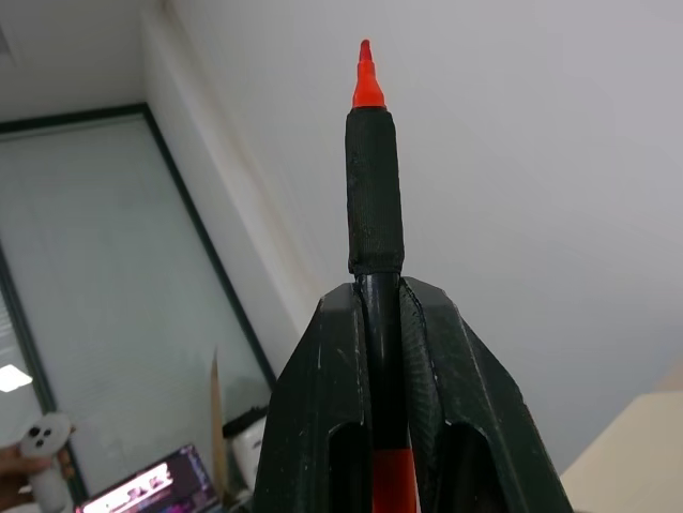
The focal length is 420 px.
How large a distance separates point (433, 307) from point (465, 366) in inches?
0.64

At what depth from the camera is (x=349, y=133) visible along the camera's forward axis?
108mm

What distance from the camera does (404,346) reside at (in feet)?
0.278

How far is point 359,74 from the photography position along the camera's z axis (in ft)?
0.370

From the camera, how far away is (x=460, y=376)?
2.52 inches

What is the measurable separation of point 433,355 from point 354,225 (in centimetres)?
4.3

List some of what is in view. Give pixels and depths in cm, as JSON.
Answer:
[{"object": "red marker", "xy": [375, 160], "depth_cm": 10.3}]

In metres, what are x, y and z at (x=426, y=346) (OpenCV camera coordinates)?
(0.014, 0.015, 0.070)

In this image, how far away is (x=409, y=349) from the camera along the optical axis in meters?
0.080

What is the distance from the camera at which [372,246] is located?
0.317 feet

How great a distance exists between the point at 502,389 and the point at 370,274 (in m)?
0.040

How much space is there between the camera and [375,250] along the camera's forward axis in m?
0.096

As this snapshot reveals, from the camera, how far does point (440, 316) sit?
0.251ft

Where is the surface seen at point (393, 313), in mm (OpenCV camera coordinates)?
(11, 12, 91)
